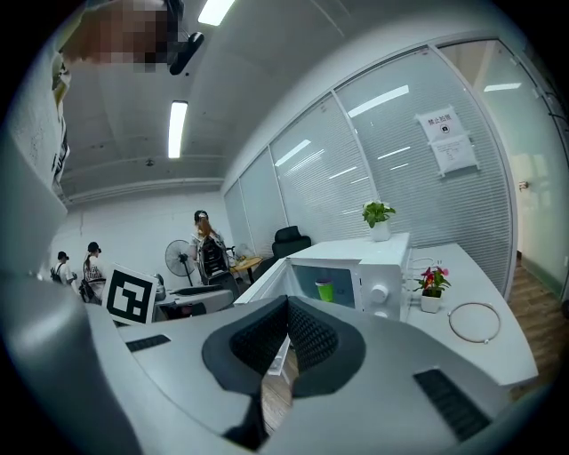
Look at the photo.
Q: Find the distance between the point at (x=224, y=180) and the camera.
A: Around 3.21 m.
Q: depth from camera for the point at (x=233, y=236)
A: Around 3.37 m.
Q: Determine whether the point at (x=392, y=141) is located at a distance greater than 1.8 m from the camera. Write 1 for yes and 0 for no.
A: 0
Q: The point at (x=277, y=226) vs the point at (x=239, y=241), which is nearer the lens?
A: The point at (x=277, y=226).
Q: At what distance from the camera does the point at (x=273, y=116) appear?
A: Around 1.64 m.
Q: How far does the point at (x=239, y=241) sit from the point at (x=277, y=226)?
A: Around 1.56 m.
